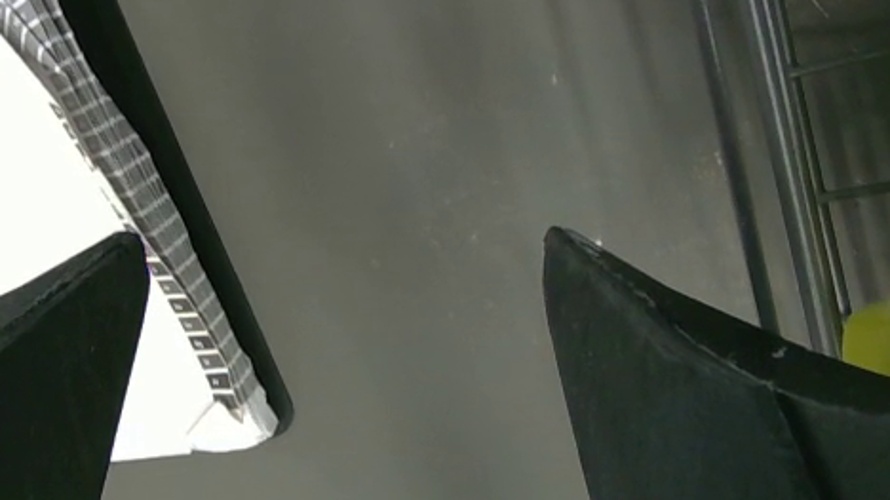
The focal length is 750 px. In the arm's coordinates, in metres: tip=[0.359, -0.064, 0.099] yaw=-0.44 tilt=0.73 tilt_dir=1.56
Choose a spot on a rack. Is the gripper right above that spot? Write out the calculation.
Rack: at (818, 50)
Where the gripper would land: (440, 157)
Offset right in the picture ~ 0.095 m
Offset up in the picture ~ 0.035 m
Picture right, in the arm's axes = (cos(yaw), sin(yaw)) = (cos(-0.44), sin(-0.44)) = (0.905, -0.426)
Picture up, in the arm's axes = (-sin(yaw), cos(yaw)) = (0.426, 0.905)
Move = offset right * picture right + offset up * picture up = 0.095 * (0.905, -0.426) + 0.035 * (0.426, 0.905) = (0.101, -0.009) m
Goal = tip + move = (0.359, -0.064) + (0.101, -0.009) = (0.460, -0.073) m
Distance to move = sqrt(0.101**2 + (-0.009)**2) = 0.101 m
Lined up (within 0.02 m)? 0.101 >= 0.02, so no
